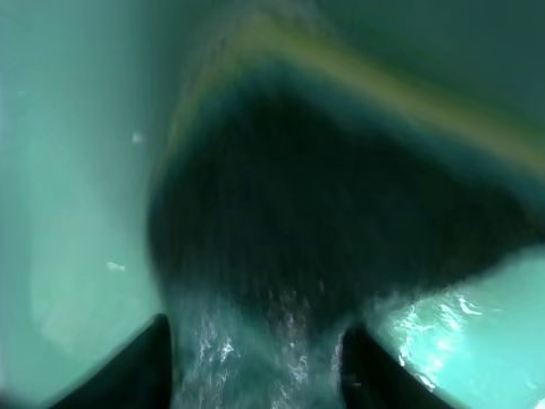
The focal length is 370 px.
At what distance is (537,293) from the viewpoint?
0.09 m

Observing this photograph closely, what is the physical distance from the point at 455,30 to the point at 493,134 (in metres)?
0.02

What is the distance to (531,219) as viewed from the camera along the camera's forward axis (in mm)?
79

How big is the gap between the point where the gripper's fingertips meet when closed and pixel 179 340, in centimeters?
2.0

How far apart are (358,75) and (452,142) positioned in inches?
0.89

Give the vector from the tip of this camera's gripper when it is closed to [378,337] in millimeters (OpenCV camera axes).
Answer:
(33, 1, 1)

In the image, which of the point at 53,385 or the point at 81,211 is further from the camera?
the point at 53,385

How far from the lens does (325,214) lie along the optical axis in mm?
79

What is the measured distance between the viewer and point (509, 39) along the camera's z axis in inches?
2.51

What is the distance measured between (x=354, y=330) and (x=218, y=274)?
34 millimetres

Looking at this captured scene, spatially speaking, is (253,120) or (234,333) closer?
(253,120)

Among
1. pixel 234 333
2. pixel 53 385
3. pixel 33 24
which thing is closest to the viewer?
pixel 33 24

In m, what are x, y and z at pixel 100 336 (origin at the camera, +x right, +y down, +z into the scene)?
(-0.051, 0.039, 0.106)

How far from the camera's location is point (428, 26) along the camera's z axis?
6.3cm

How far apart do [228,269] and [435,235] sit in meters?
0.05

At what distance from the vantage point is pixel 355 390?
7.6 cm

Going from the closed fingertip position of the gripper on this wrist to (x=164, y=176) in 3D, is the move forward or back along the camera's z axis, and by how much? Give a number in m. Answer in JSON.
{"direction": "back", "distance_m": 0.018}

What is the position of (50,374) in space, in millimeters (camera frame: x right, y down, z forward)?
(-73, 56, 116)

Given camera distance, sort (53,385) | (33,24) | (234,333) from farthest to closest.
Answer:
(53,385) > (234,333) > (33,24)

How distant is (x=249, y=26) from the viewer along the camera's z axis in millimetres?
64

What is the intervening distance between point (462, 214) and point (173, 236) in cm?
6.3

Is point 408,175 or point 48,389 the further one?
point 48,389

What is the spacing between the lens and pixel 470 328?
94mm

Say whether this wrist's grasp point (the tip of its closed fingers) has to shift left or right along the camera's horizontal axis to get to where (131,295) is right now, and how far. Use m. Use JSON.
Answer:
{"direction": "left", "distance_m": 0.032}

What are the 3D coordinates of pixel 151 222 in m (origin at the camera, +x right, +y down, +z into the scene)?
(-0.028, 0.004, 0.083)

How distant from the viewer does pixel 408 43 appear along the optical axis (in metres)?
0.06

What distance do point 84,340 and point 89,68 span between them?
0.263 ft
